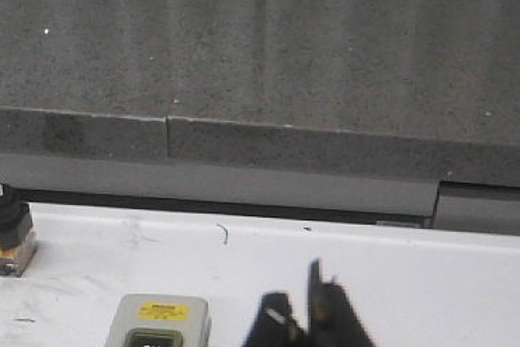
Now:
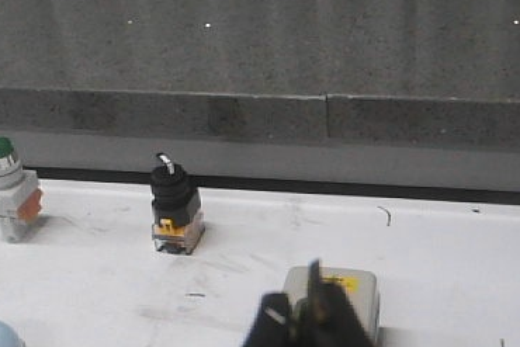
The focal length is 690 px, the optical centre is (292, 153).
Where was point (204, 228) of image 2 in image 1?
[36, 248]
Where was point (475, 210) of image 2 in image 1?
[307, 227]
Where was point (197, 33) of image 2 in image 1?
[34, 39]
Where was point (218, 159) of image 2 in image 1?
[54, 174]
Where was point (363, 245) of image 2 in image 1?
[199, 264]
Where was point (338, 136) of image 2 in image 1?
[178, 157]
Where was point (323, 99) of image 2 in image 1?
[164, 121]
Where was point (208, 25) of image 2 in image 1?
[47, 32]
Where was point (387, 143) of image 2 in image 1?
[226, 165]
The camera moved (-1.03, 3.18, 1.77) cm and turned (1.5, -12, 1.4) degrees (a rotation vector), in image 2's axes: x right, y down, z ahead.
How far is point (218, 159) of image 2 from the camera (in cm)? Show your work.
Match in image 1: (54, 174)
Lens distortion: small
Corrected for the turn = (54, 174) rotated by (-1.5, 12, -1.4) degrees = (207, 195)
Shift in y = 195 − 159 = 36 px
Pixels from centre = 195 − 153 = 42 px
Depth = (focal length × move down − pixels from centre × move ahead) ÷ shift = (690 × 3.18 − 42 × 1.77) ÷ 36 = (2194.2 − 74.34) ÷ 36 = 2119.86 ÷ 36 = 58.9 cm
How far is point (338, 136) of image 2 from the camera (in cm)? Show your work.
Match in image 1: (178, 157)
Lens distortion: small
Corrected for the turn = (178, 157) rotated by (-1.5, 12, -1.4) degrees = (324, 176)
Shift in y = 176 − 136 = 40 px
Pixels from centre = 176 − 153 = 23 px
Depth = (focal length × move down − pixels from centre × move ahead) ÷ shift = (690 × 3.18 − 23 × 1.77) ÷ 40 = (2194.2 − 40.71) ÷ 40 = 2153.49 ÷ 40 = 53.8 cm
